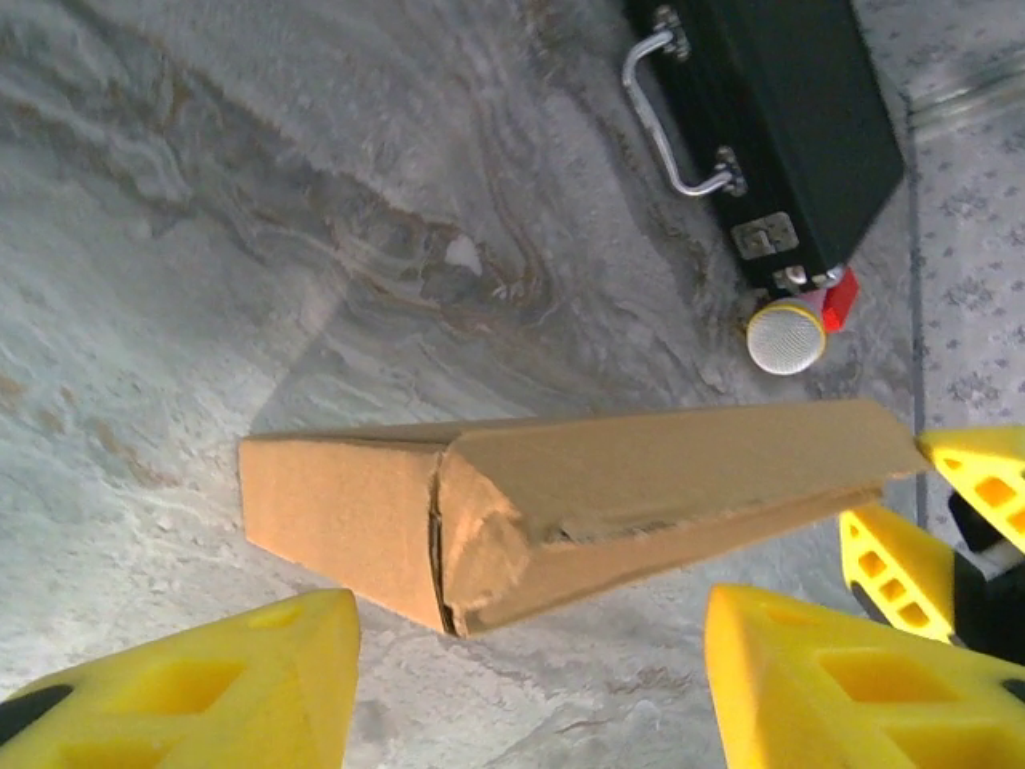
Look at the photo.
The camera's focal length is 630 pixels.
Is there more horizontal room between the metal handle and the left edge of the photo than between it and the right edge?
a) no
b) yes
Answer:
b
Gust hitting the metal handle on its centre-facing side: would it move right or left in the photo?
a) right
b) left
Answer:
a
